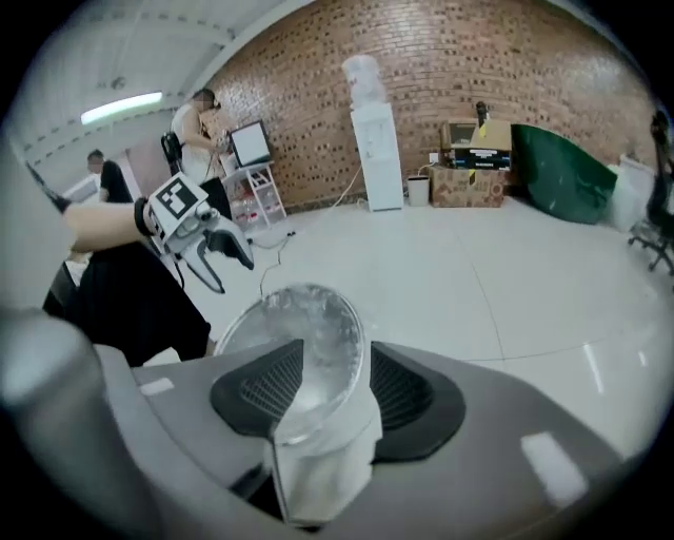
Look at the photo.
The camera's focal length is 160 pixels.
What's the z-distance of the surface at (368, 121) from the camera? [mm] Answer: 929 mm
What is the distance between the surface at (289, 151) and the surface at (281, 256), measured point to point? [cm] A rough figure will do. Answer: 141 cm
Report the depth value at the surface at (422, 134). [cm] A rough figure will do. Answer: 111 cm
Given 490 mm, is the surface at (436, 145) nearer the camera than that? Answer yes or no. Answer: no
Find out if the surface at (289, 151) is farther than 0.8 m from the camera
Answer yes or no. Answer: yes
